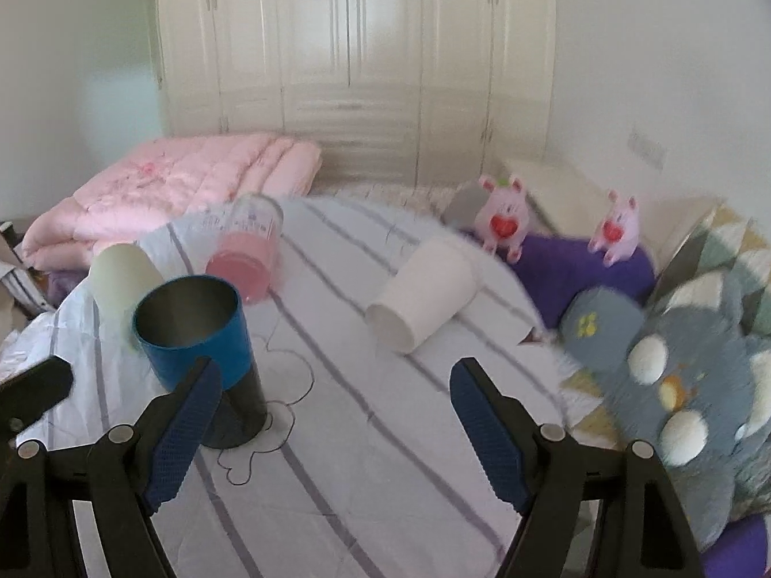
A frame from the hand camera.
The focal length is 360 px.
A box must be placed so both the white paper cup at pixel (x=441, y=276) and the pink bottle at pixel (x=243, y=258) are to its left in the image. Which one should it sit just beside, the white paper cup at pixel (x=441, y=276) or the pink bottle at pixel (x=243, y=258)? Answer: the white paper cup
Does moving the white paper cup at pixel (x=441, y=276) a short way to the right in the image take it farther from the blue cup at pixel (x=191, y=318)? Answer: yes
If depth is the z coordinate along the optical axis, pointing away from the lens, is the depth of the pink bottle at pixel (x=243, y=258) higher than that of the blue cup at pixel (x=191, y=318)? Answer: yes
